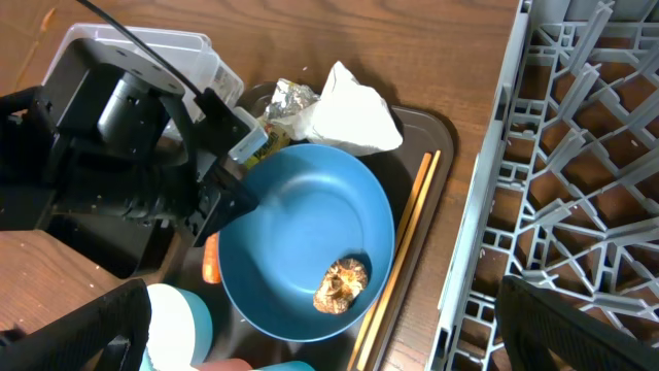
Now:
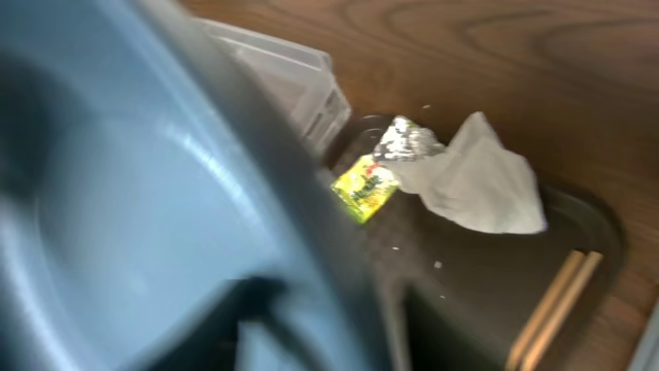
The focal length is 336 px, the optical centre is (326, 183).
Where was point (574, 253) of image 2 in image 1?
[426, 155]
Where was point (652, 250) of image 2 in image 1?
[473, 139]
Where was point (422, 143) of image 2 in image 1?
[303, 98]
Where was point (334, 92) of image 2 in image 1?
[221, 68]
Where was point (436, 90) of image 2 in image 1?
[310, 53]
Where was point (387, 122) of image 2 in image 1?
[273, 86]
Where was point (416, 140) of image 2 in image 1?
[298, 96]
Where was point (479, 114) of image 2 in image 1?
[339, 63]
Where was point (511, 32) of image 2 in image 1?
out of view
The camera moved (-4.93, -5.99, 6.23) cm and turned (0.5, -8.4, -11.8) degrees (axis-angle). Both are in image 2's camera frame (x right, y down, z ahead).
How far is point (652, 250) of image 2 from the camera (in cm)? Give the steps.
Match in image 1: (473, 139)
Lens distortion: small
Without the rotation = (473, 139) rotated by (-0.5, 8.4, 11.8) degrees = (542, 177)
Shift in x = 542 - 652 = -110 px
Pixels from centre = 542 - 326 = 216 px
Depth = (focal length * move right - pixels from centre * move ahead) / shift = (336 * (-4.93) - 216 * 6.23) / (-110) = (-1656.48 - 1345.68) / (-110) = -3002.16 / (-110) = 27.3 cm
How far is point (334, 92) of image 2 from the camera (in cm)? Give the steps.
Match in image 1: (221, 68)
Lens distortion: small
Without the rotation = (221, 68) rotated by (-0.5, 8.4, 11.8) degrees = (297, 61)
Shift in x = 297 - 334 = -37 px
Pixels from centre = 297 - 326 = -29 px
Depth = (focal length * move right - pixels from centre * move ahead) / shift = (336 * (-4.93) - (-29) * 6.23) / (-37) = (-1656.48 - (-180.67)) / (-37) = -1475.81 / (-37) = 39.9 cm
